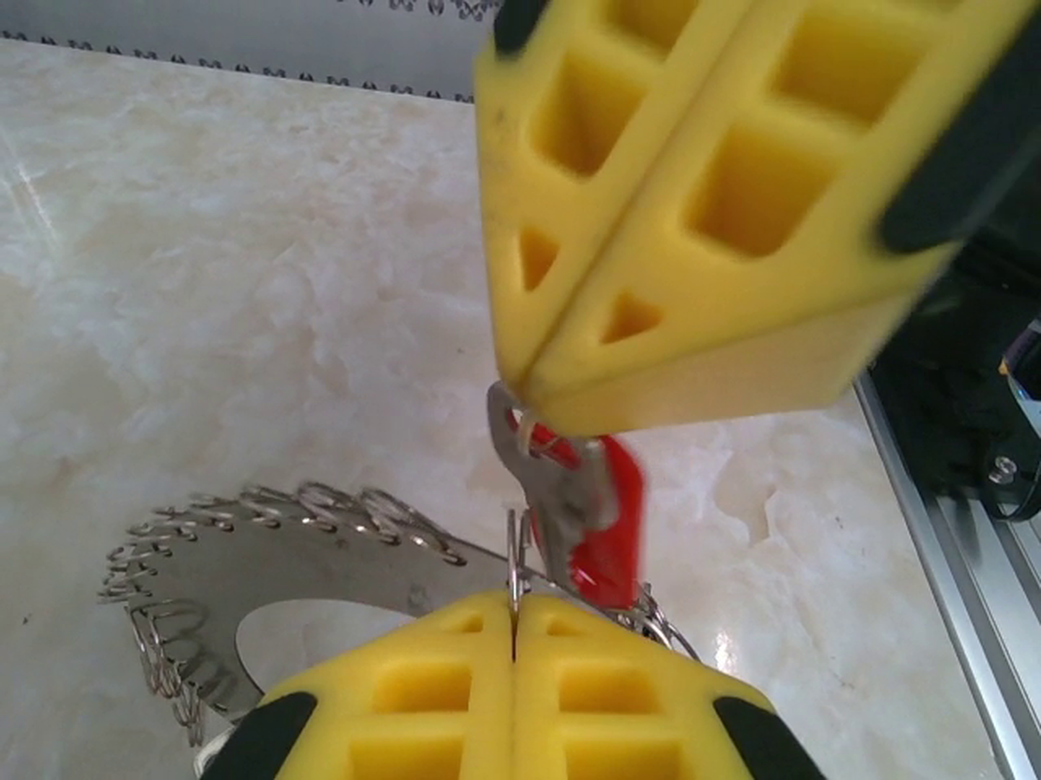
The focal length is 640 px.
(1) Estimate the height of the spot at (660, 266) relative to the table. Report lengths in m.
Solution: about 0.195 meters
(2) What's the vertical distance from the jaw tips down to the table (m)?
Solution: about 0.137 meters
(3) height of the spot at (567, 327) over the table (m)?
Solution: about 0.187 meters
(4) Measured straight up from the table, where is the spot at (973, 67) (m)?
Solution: about 0.214 meters
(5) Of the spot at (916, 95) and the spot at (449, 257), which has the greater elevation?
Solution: the spot at (916, 95)
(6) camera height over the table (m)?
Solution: about 0.230 meters
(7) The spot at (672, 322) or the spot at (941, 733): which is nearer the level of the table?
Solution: the spot at (941, 733)
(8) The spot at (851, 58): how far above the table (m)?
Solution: about 0.211 meters
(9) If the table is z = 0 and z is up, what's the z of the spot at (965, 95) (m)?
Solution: about 0.213 meters
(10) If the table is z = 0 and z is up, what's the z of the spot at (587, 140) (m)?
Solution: about 0.196 meters
